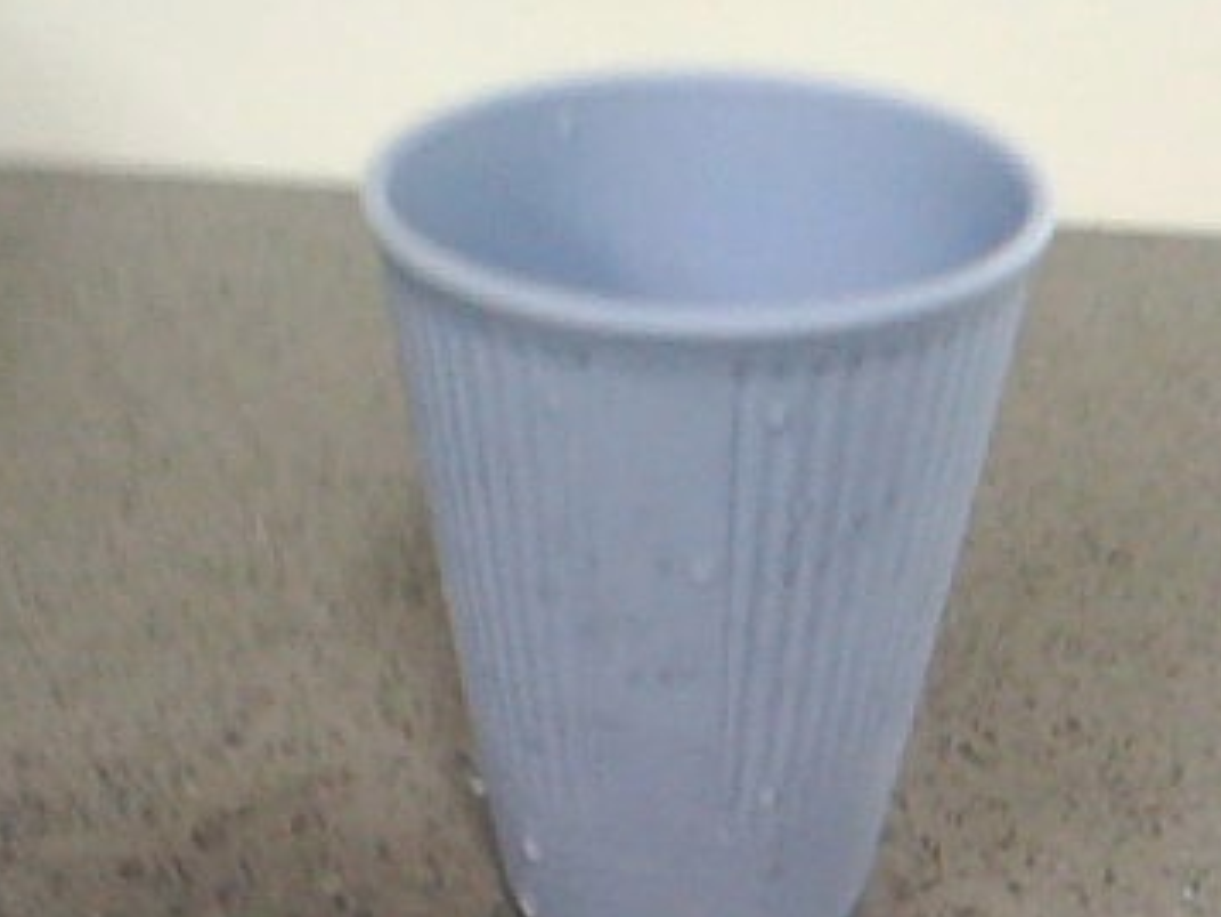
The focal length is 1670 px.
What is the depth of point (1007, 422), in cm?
37.6
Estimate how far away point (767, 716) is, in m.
0.201
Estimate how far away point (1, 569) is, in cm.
32.3
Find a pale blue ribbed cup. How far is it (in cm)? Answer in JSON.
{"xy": [723, 405], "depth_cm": 17.2}
